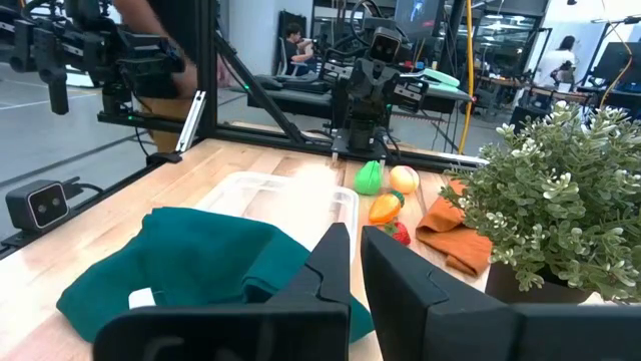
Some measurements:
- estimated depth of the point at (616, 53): 341.4 centimeters
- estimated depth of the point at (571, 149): 23.8 centimeters
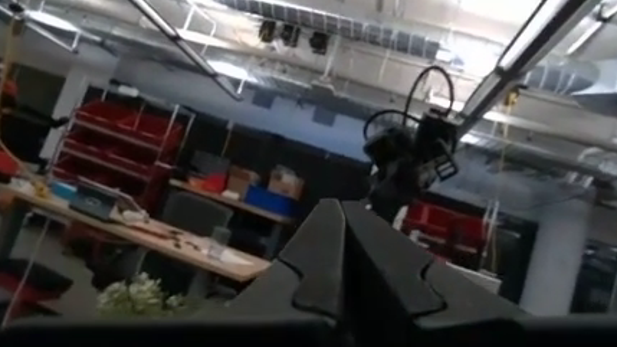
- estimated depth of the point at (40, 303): 287.0 centimeters
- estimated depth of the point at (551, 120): 411.2 centimeters
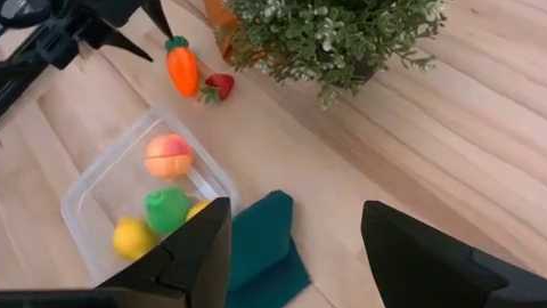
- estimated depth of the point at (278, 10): 25.6 centimeters
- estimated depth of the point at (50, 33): 36.0 centimeters
